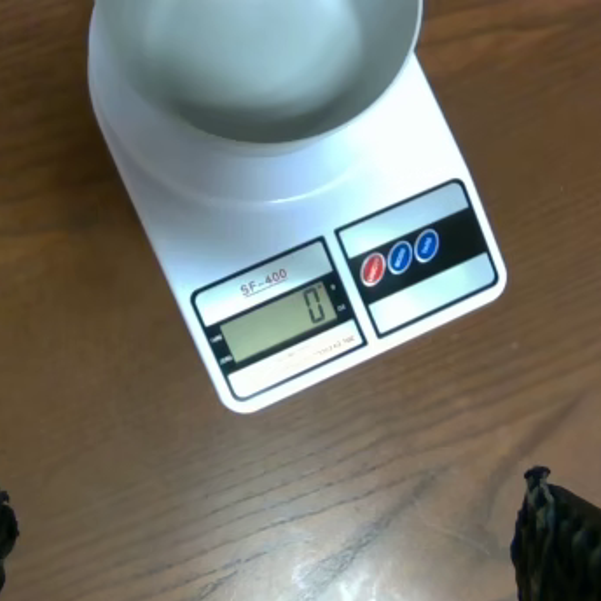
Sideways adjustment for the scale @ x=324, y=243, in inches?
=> right: 1.0in
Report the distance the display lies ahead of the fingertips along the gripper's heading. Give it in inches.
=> 6.6in
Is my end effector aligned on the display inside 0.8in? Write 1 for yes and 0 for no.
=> 0
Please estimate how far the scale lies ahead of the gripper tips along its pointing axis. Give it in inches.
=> 7.1in
